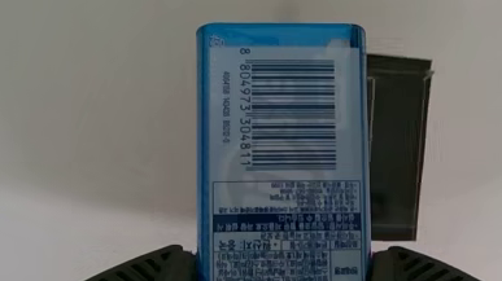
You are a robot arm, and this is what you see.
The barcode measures 0.020 meters across.
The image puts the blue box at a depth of 0.116 meters.
